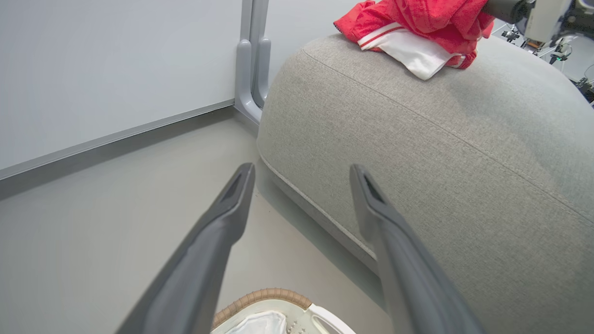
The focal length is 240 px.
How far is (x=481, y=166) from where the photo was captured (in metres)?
0.26

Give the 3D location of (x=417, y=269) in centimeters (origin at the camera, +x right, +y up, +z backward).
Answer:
(3.3, -2.8, -6.3)

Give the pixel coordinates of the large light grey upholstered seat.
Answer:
(446,161)

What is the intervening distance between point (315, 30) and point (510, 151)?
0.70 metres

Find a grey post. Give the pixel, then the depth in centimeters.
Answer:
(250,54), 62.9 centimeters

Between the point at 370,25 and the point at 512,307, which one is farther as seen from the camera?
the point at 370,25

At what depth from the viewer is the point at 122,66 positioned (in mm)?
445

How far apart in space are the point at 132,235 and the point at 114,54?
0.34 m

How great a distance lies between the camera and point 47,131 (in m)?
0.41

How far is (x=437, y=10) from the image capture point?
277mm

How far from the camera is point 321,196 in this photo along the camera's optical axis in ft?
1.35

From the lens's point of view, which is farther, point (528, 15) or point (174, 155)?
point (174, 155)

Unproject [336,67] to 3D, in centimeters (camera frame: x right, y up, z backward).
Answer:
(5.8, 14.6, -34.8)

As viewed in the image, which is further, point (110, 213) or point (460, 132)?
point (110, 213)

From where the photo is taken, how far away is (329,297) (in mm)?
447

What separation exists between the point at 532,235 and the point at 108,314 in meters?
0.58

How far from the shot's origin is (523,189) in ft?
0.80

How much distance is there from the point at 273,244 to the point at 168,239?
8.26 inches

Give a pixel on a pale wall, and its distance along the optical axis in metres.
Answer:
(104, 64), 0.421 metres

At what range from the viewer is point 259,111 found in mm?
682
